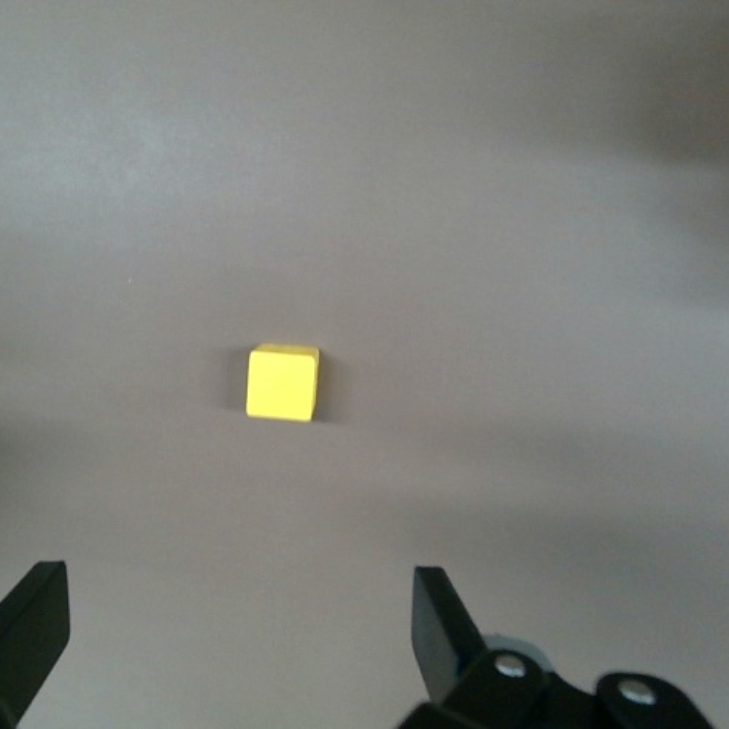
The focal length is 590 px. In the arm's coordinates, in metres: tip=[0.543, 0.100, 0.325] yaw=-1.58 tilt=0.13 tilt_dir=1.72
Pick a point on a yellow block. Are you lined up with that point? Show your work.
Yellow block: at (283, 371)
Spot straight below the gripper: (312, 398)
Offset right in the picture ≈ -0.021 m
Offset up in the picture ≈ 0.020 m
Picture right, in the arm's axes = (cos(yaw), sin(yaw)) = (cos(-1.58), sin(-1.58)) = (-0.009, -1.000)
Picture up, in the arm's axes = (-sin(yaw), cos(yaw)) = (1.000, -0.009)
Move = offset right × picture right + offset up × picture up = -0.021 × (-0.009, -1.000) + 0.020 × (1.000, -0.009) = (0.020, 0.021) m
New position = tip + move = (0.543, 0.100) + (0.020, 0.021) = (0.563, 0.121) m
Length of the move = √(0.020² + 0.021²) = 0.029 m
Lined up (within 0.02 m)? 0.029 ≥ 0.02, so no
